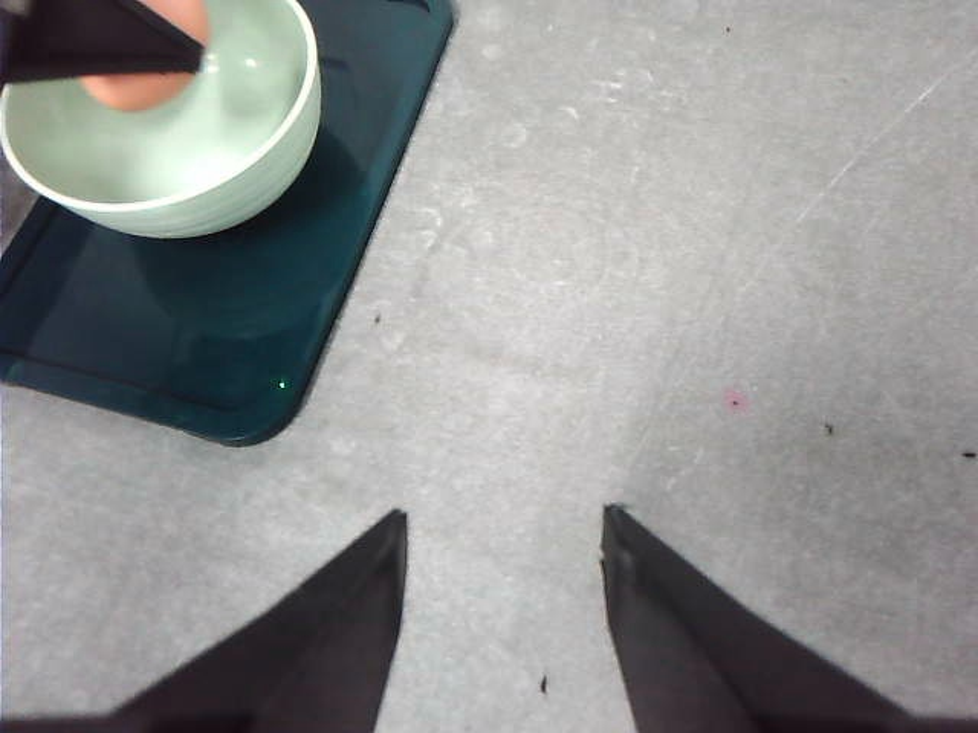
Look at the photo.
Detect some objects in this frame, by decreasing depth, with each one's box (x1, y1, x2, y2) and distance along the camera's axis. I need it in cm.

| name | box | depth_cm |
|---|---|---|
| light green bowl | [0, 0, 322, 238] | 34.2 |
| dark green tray | [0, 0, 452, 444] | 30.8 |

